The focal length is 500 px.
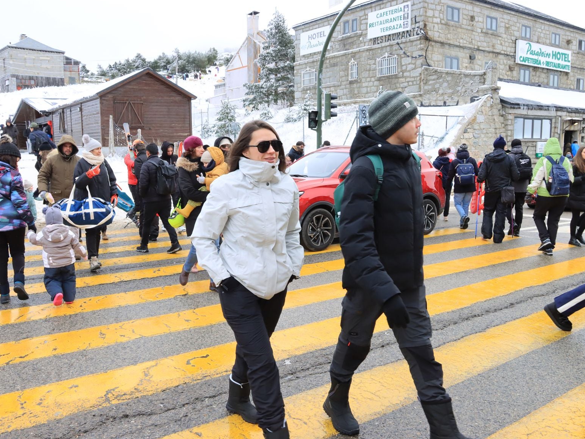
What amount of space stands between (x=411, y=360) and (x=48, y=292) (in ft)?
16.9

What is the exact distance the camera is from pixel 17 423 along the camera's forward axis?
336 cm

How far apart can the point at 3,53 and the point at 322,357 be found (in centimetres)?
9032

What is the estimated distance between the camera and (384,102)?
2868mm

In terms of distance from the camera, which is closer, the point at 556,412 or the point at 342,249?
the point at 342,249

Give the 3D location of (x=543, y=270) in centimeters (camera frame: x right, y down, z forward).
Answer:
(386, 79, 771)

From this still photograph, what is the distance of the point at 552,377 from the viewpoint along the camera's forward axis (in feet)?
13.2

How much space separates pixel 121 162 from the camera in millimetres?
25105

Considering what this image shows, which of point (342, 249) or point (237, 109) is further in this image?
point (237, 109)

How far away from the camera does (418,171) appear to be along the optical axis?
303 cm

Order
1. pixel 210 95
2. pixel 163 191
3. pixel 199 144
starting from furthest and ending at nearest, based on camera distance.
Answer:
pixel 210 95, pixel 163 191, pixel 199 144

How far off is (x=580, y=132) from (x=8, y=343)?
34.0m

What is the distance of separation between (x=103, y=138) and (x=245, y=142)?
2858 centimetres

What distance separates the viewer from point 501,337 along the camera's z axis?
496 centimetres

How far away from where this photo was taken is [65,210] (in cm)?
722

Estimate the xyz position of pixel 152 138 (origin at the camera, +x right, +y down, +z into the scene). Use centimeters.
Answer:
(-869, -501, 3129)

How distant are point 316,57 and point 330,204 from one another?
33.4 meters

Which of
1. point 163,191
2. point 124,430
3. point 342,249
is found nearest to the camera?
point 342,249

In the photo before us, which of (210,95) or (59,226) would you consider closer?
(59,226)

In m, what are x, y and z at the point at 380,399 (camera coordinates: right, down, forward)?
(0.64, 1.32, 3.66)

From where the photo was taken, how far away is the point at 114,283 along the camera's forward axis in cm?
705

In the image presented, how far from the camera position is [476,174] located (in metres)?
14.1

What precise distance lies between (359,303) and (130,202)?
27.5 ft
